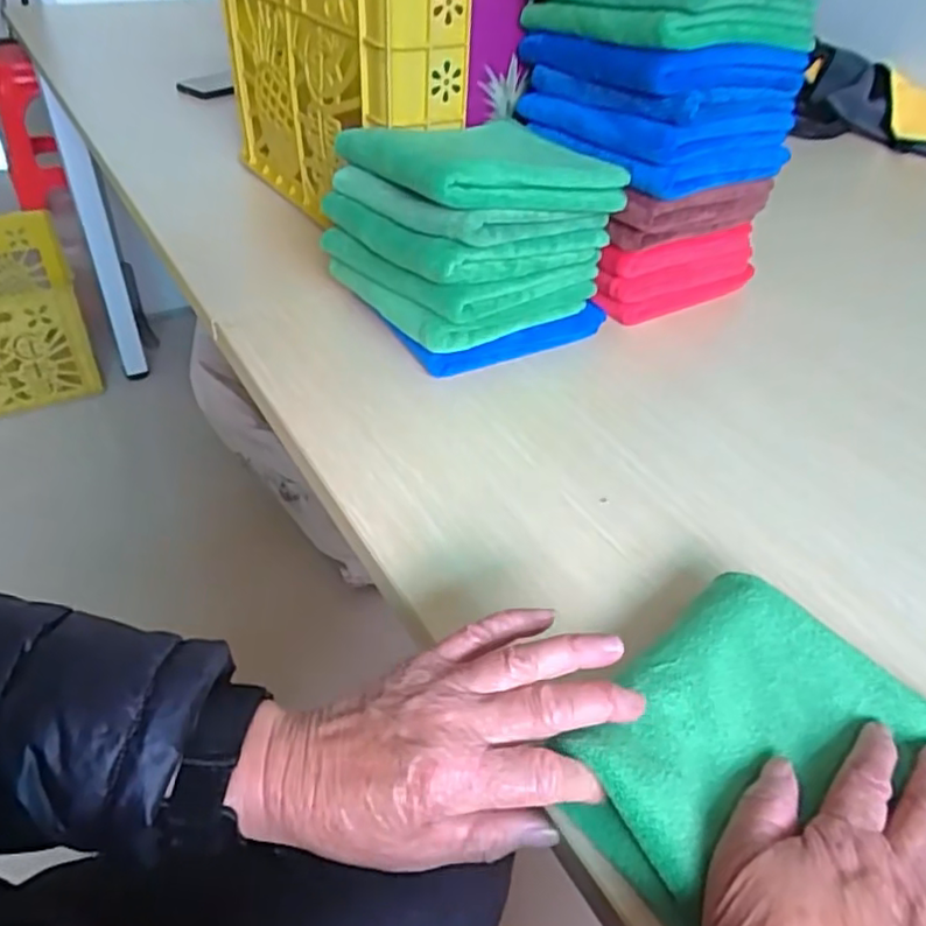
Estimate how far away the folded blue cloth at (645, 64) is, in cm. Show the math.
Edge pixels: (519, 58), (802, 77)
Physical span ≈ 25.0 cm
Span in pixels = √((802 − 519)² + (77 − 58)²) = 284 px
Focal length ≈ 740 px
Distance from the camera = focal length × physical span ÷ span in pixels = 740 × 25.0 ÷ 284 = 65.1 cm
